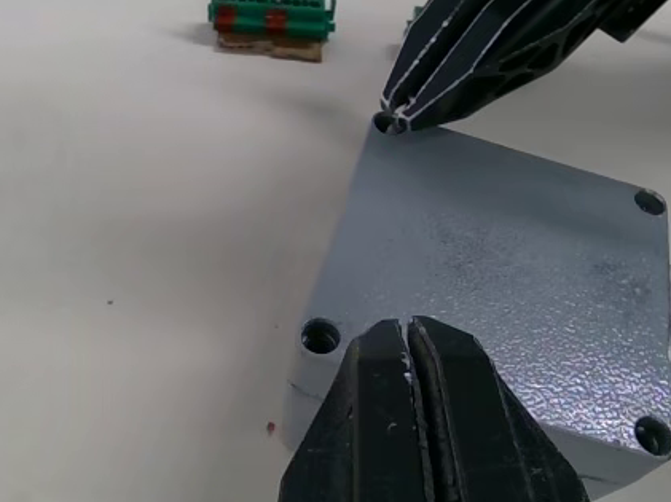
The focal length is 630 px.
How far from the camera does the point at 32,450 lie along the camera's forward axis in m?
0.147

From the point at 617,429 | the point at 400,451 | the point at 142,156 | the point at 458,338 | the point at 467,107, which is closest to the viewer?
the point at 400,451

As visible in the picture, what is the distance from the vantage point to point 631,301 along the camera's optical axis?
5.37 inches

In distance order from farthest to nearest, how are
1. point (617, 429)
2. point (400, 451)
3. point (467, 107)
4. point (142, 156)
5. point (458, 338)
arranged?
point (142, 156) > point (467, 107) > point (617, 429) > point (458, 338) > point (400, 451)

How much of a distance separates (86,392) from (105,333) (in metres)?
0.017

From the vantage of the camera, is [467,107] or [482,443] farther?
[467,107]

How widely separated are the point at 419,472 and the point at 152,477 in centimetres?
10.5

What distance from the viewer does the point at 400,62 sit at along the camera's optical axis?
0.149m

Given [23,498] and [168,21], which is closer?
[23,498]

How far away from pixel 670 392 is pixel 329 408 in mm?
86

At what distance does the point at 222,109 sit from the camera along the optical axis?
0.230 meters

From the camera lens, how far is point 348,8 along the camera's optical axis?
0.278 meters

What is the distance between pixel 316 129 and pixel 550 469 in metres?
0.183

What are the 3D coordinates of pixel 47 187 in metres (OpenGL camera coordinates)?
(-0.089, 0.020, -0.197)

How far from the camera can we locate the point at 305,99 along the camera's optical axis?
240mm

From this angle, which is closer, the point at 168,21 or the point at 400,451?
the point at 400,451

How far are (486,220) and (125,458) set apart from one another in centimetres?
10.2

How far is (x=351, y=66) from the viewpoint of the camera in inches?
10.08

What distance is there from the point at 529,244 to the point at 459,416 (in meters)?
0.080

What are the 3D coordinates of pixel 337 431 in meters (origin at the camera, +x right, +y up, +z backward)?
(0.000, -0.020, -0.068)

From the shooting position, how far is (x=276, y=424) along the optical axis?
159 millimetres

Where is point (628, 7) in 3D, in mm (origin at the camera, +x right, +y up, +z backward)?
(70, 58, -149)

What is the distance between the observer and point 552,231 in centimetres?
14.1
